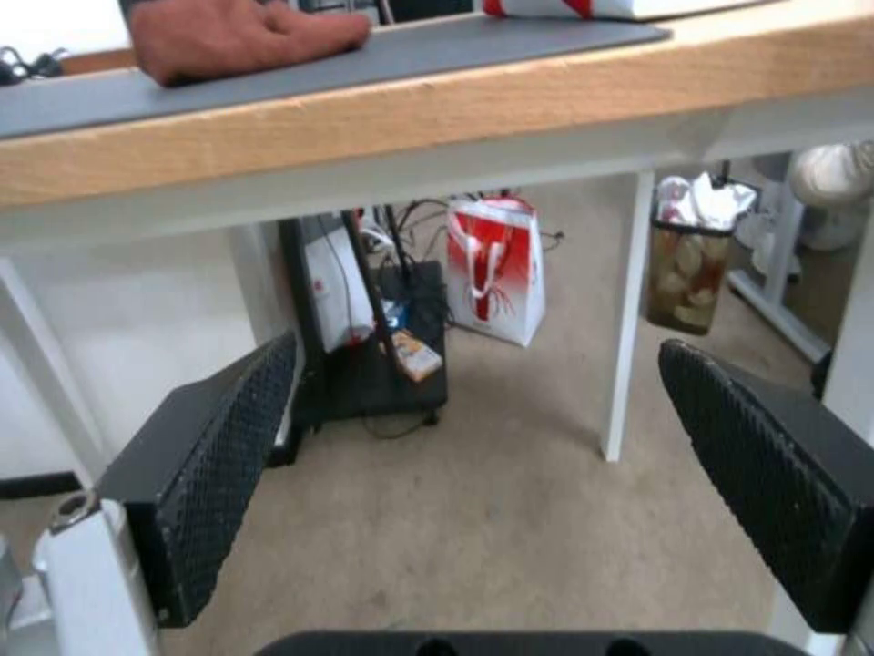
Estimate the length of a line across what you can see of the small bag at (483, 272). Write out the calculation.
Actual size ≈ 30.3 cm
Edges: (447, 273), (542, 271)
Apparent size = √((542 − 447)² + (273 − 271)²) = 95 px
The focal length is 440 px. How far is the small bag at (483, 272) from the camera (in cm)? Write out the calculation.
Distance = focal length × actual size ÷ apparent size = 440 × 30.3 ÷ 95 = 140.3 cm
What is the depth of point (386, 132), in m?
0.200
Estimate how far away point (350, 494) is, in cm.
103.9
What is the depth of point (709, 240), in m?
1.216
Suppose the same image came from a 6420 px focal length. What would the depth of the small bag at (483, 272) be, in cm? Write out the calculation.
Distance = focal length × actual size ÷ apparent size = 6420 × 30.3 ÷ 95 = 2047.6 cm
